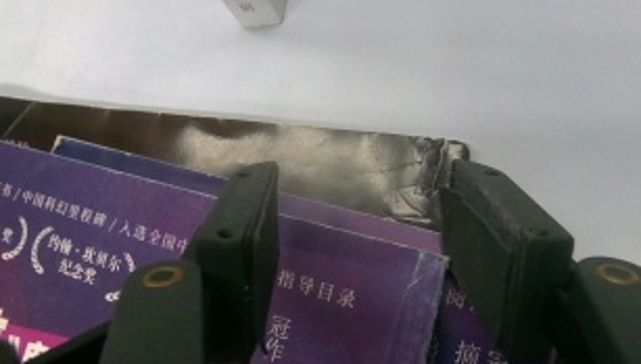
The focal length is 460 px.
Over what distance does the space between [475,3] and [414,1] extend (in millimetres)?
19

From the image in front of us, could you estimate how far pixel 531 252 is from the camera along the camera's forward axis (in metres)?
0.067

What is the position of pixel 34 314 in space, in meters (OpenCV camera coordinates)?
(-0.082, 0.038, 0.130)

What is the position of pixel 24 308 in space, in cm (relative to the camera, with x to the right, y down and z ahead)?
(-8.8, 3.8, 13.6)

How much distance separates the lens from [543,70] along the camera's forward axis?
123 mm

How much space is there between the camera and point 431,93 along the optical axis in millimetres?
133

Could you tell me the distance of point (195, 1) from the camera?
6.84 inches

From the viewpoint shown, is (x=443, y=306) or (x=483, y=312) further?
(x=443, y=306)

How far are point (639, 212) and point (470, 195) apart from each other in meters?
0.054

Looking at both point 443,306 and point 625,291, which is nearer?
point 625,291

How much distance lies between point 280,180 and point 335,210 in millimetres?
23

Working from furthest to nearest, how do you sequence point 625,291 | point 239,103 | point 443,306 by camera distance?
1. point 239,103
2. point 443,306
3. point 625,291

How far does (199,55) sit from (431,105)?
0.088 metres

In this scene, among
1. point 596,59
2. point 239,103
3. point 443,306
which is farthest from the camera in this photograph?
point 239,103

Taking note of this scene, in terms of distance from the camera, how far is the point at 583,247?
0.111m

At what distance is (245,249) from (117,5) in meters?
0.163

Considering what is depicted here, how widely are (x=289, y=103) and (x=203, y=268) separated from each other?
88mm

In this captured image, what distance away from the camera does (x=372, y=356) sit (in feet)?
0.340

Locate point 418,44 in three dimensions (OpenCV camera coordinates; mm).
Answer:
(30, -42, 138)

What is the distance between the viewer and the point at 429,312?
100 mm

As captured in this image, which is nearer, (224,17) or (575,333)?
(575,333)

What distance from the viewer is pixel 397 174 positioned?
127mm

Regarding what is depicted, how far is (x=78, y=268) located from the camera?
0.136 meters
